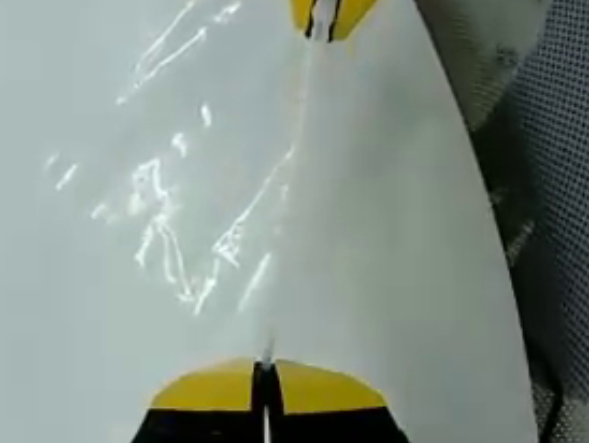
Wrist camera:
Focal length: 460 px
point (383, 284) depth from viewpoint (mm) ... 218
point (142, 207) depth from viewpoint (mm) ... 240
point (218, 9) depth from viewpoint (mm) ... 279
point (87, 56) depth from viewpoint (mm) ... 277
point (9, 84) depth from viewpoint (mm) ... 278
